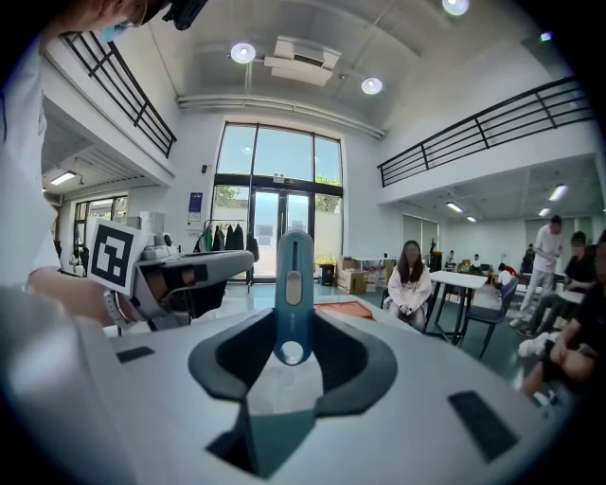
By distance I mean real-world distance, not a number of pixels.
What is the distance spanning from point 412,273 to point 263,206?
3146 mm

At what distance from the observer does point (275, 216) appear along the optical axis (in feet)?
11.302

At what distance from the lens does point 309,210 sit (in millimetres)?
3643

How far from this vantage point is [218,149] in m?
2.865

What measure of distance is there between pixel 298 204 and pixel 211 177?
2166 millimetres

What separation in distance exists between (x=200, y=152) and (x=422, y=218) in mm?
7318

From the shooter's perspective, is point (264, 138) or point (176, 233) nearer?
point (176, 233)

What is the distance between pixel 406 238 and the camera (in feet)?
13.932

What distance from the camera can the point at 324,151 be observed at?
3743mm

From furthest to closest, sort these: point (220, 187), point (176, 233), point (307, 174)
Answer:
1. point (307, 174)
2. point (220, 187)
3. point (176, 233)

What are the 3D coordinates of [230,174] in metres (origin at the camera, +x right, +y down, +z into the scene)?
(-1.550, -1.608, 3.060)

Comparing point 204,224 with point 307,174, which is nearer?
point 204,224

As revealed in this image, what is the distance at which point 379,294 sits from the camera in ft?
9.237

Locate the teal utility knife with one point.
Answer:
(294, 279)

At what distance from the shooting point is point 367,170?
372.5 centimetres

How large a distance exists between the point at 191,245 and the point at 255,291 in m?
1.689

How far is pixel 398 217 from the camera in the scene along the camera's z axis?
4026mm

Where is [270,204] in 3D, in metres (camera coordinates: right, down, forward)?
(-0.622, -0.933, 3.408)
